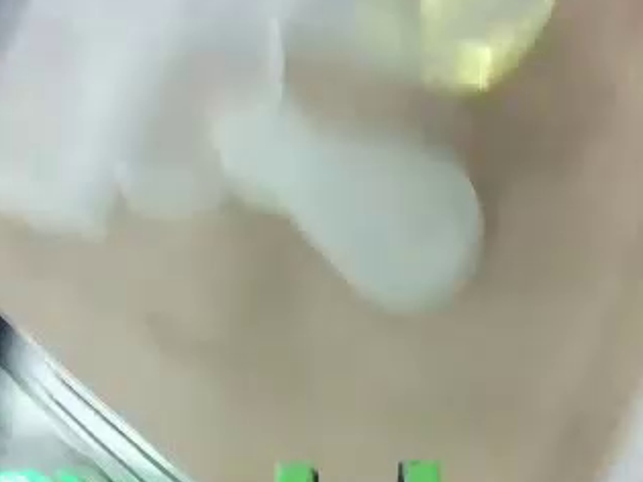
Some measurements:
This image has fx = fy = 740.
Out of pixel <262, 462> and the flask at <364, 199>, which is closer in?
the flask at <364, 199>

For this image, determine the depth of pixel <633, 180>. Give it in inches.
16.5 inches

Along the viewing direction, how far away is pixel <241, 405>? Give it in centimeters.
55.4 centimeters

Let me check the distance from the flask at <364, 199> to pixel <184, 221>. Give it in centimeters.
26.8 centimeters

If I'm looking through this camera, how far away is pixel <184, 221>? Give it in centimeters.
63.8 centimeters

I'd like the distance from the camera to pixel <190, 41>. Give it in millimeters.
692 millimeters

